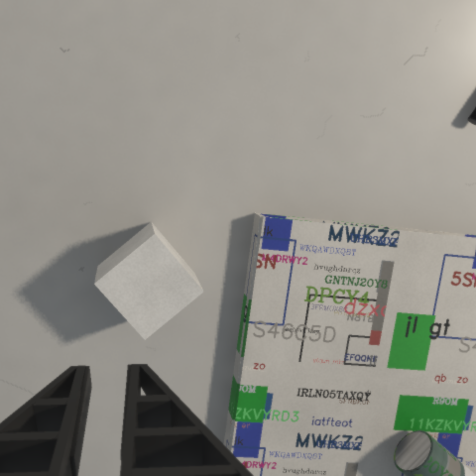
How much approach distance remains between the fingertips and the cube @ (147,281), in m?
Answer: Measured along the approach axis, the fingertips are short of the cube @ (147,281) by 0.074 m.
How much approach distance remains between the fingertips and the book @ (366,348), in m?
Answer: Measured along the approach axis, the fingertips are short of the book @ (366,348) by 0.085 m.
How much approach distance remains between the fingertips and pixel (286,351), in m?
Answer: Measured along the approach axis, the fingertips are short of pixel (286,351) by 0.083 m.
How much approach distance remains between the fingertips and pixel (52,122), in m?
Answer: Measured along the approach axis, the fingertips are short of pixel (52,122) by 0.112 m.
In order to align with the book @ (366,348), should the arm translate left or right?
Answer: Relative to my fingers, the book @ (366,348) is on my right.
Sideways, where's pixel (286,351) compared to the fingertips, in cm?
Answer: Measured sideways from the fingers, the position of pixel (286,351) is 5.7 cm right.
